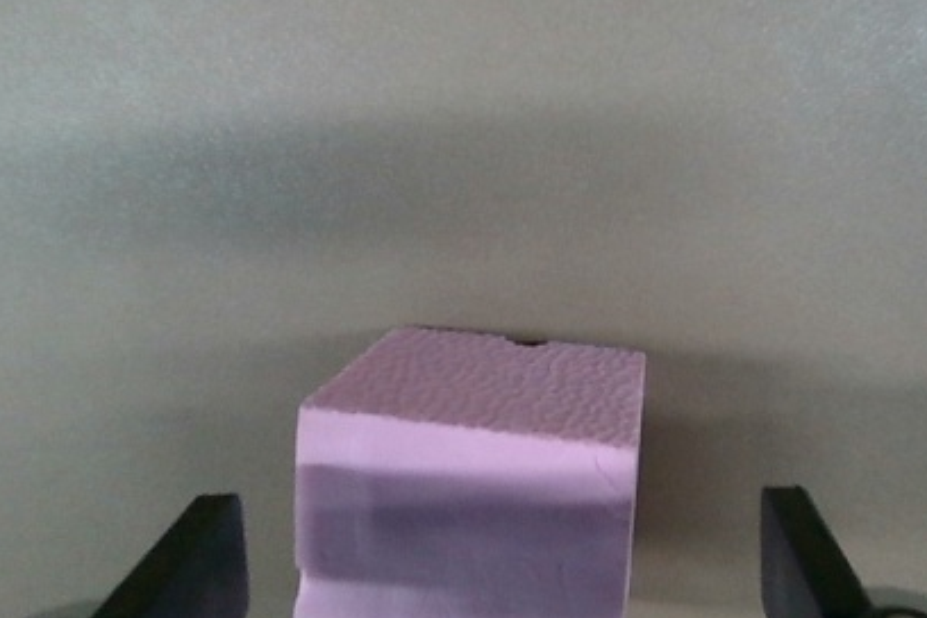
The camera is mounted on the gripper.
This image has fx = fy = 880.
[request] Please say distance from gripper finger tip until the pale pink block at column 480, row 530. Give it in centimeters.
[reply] 2 cm
